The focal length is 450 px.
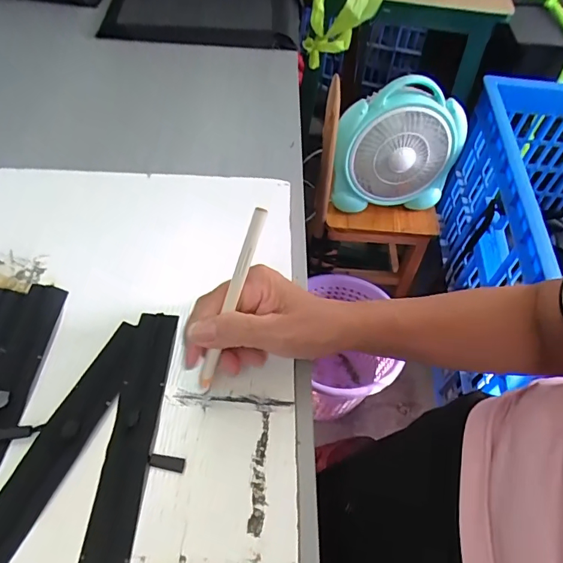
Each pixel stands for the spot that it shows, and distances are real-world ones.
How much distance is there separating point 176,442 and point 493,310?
0.901 feet

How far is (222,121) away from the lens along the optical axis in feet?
2.510

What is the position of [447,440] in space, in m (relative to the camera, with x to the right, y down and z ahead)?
(0.189, 0.180, 0.513)

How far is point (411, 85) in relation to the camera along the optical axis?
29.72 inches

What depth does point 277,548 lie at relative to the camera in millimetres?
290

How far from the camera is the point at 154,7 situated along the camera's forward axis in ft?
3.043

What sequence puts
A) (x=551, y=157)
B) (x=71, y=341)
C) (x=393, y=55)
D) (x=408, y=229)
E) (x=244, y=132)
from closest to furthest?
(x=71, y=341) < (x=244, y=132) < (x=408, y=229) < (x=551, y=157) < (x=393, y=55)

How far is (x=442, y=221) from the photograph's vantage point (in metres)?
1.130

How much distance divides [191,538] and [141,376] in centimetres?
11.9

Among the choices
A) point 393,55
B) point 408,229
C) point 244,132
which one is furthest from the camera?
point 393,55

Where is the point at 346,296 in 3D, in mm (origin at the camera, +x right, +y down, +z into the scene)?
(146, 34, 1014)

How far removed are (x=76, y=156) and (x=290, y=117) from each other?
378 mm

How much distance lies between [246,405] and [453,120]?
0.635m

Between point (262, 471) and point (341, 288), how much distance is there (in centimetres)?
71.4

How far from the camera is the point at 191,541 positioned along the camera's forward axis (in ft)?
0.953

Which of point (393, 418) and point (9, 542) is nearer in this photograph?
point (9, 542)

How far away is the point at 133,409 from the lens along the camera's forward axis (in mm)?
332

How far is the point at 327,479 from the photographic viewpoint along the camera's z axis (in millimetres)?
527

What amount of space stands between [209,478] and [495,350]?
0.256 m

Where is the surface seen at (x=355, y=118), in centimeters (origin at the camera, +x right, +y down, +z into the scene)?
(12.3, -26.9, 75.0)

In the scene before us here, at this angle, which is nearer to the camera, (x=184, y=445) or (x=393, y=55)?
(x=184, y=445)

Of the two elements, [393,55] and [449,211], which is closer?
[449,211]

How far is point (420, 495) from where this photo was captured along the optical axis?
50.1cm
